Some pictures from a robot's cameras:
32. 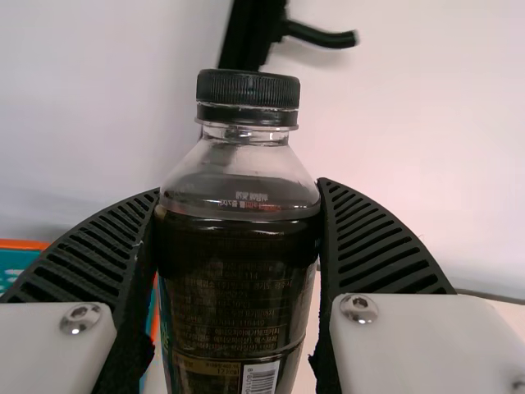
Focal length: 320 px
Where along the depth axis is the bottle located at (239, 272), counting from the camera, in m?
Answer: ~0.10 m
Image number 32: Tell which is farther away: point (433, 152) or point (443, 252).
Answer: point (443, 252)
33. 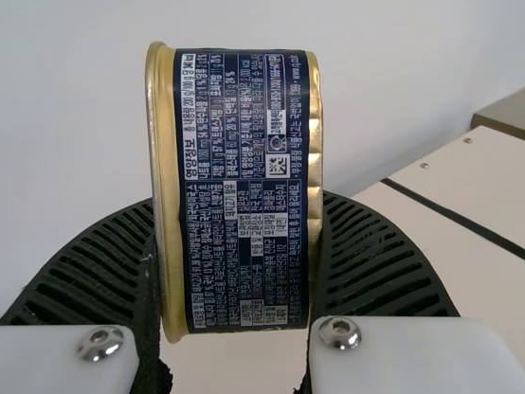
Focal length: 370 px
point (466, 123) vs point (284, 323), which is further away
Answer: point (466, 123)
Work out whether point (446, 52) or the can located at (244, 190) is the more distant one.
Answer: point (446, 52)
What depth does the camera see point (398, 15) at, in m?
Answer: ~0.50 m
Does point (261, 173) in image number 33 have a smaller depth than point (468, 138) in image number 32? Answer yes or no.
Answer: yes
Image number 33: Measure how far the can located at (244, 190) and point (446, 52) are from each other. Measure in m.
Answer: ~0.62 m
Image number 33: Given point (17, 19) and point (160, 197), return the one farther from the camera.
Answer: point (17, 19)
